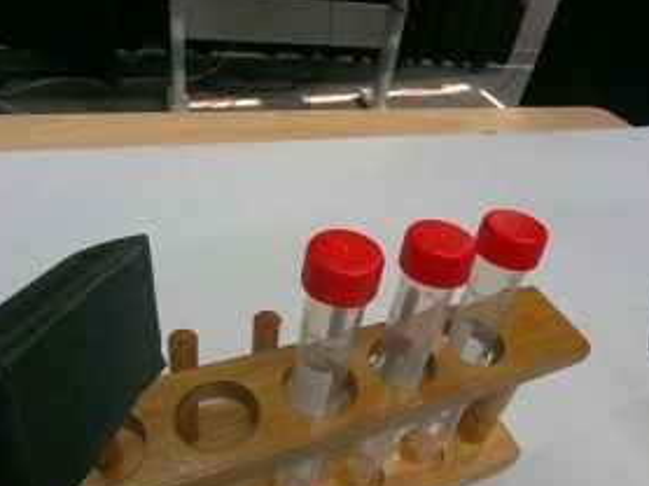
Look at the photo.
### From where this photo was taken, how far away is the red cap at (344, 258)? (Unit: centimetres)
approx. 12.9cm

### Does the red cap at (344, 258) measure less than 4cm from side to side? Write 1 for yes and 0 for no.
1

